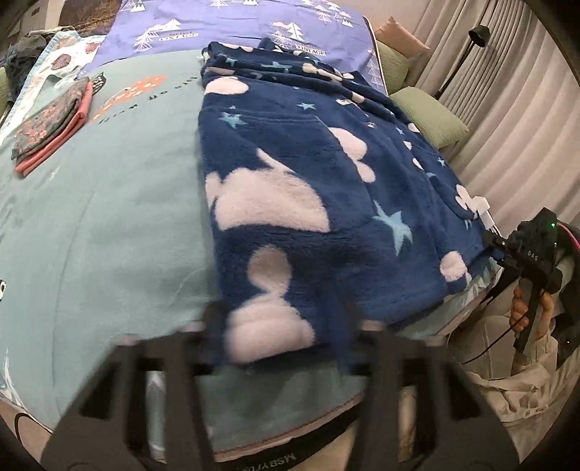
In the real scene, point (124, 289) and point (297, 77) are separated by 35.5 cm, point to point.
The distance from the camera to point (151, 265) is 10.9 cm.
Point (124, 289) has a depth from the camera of 9.8 cm.
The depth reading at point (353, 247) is 12.4 cm.
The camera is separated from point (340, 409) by 10.0 cm.
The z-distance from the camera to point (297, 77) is 29.4 cm.
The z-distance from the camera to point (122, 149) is 16.2 cm.
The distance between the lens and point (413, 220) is 18.0 cm.
